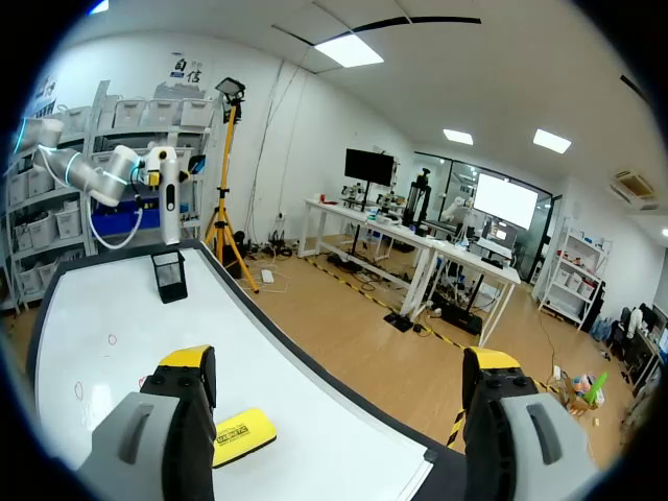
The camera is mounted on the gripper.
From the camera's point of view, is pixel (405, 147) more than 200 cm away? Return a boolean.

True

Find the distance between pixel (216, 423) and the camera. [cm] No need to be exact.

20

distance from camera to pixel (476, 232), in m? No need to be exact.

1.99

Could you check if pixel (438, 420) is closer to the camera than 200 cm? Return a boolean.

True

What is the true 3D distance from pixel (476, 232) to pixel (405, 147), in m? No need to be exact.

3.89

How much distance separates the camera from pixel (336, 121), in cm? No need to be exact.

312

